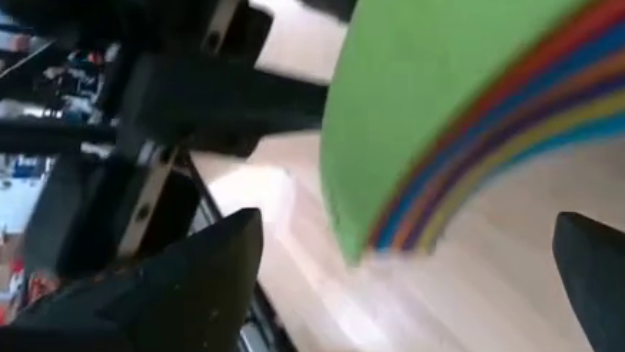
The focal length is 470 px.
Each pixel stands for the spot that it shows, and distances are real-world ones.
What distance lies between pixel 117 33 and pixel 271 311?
0.760ft

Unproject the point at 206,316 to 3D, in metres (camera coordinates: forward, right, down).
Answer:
(0.082, -0.017, 0.023)

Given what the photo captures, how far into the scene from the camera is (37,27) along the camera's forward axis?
0.432 feet

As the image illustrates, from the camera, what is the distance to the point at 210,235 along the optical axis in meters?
0.091

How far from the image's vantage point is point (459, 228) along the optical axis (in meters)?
0.162

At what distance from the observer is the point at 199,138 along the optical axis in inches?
5.56

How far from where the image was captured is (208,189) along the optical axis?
19.07 inches

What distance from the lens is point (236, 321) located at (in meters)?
0.096

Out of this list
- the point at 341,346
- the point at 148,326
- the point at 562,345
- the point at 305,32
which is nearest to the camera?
the point at 148,326

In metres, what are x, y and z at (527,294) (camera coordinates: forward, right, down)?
(0.136, 0.065, 0.036)

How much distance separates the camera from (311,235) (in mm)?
266

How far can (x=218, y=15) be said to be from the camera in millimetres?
146

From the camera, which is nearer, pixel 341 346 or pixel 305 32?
pixel 341 346

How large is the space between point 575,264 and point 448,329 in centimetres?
8.2

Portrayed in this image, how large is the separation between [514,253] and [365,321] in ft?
0.308

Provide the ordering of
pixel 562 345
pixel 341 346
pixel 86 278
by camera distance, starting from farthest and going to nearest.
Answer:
pixel 341 346
pixel 86 278
pixel 562 345

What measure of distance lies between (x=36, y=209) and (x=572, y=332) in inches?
6.18

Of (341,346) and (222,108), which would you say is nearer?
(222,108)

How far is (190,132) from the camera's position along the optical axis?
13.7 centimetres

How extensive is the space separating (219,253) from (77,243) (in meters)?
0.077

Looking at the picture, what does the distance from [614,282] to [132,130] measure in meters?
0.130

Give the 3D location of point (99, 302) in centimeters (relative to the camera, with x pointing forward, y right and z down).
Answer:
(6.7, -2.8, 1.7)
